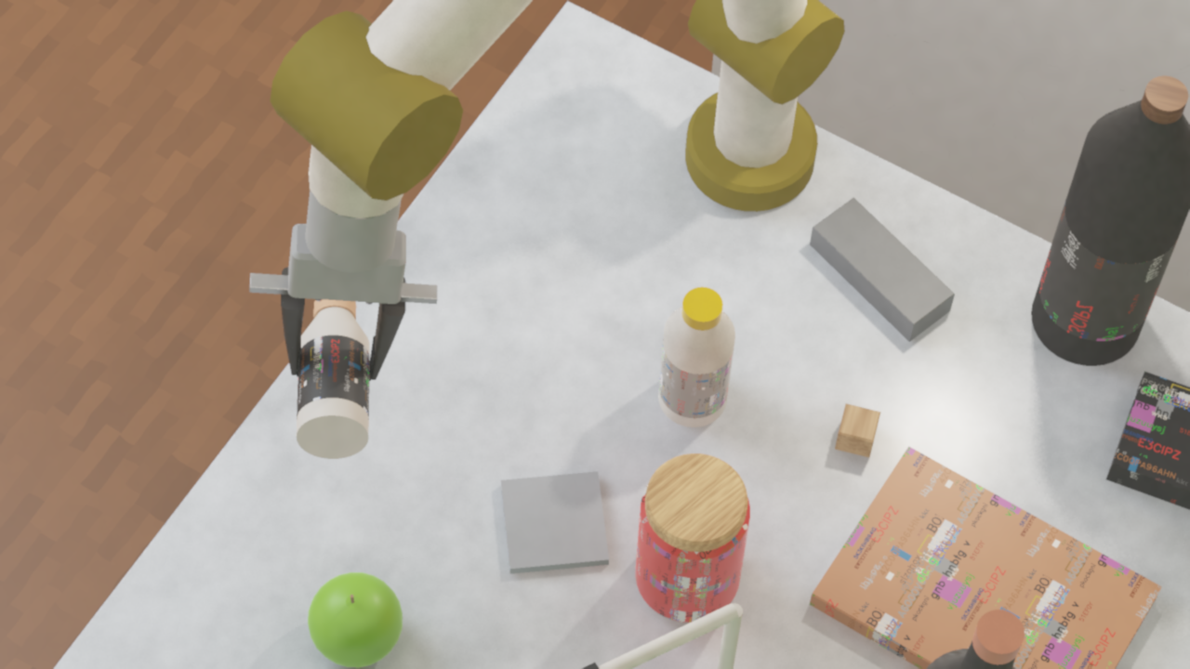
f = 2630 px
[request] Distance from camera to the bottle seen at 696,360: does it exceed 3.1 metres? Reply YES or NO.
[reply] NO
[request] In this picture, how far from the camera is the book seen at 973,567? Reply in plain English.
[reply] 1.97 metres from the camera.
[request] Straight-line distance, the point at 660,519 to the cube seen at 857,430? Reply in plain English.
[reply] Looks like 0.23 metres.
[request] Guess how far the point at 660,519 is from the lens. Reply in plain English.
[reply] Estimated at 1.86 metres.
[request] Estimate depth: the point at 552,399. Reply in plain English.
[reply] Roughly 2.06 metres.
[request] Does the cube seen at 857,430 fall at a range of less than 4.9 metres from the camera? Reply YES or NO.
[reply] YES
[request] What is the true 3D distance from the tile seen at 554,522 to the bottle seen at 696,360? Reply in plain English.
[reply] approx 0.17 metres
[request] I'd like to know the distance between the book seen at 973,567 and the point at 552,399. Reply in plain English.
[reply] About 0.35 metres.
